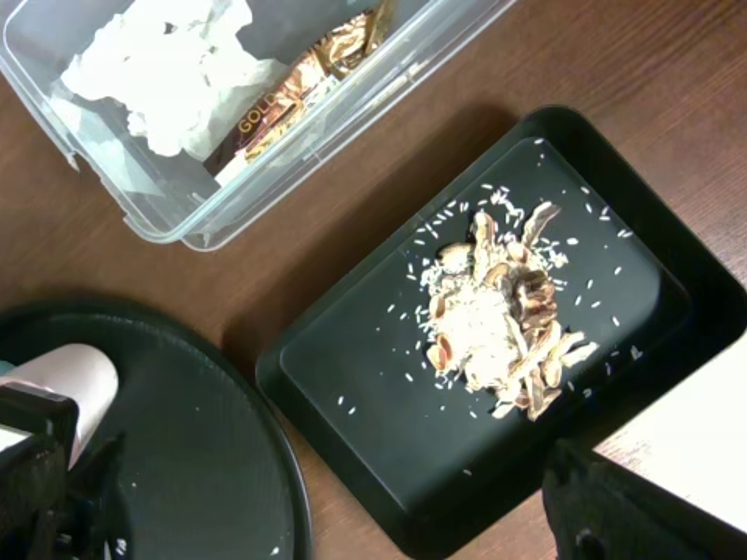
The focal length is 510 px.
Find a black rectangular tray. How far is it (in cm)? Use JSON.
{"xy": [438, 465], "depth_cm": 36.8}
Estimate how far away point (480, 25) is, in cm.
35.1
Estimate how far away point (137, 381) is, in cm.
39.9
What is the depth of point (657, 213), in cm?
31.3
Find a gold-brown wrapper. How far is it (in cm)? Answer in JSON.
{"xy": [338, 53], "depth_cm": 33.8}
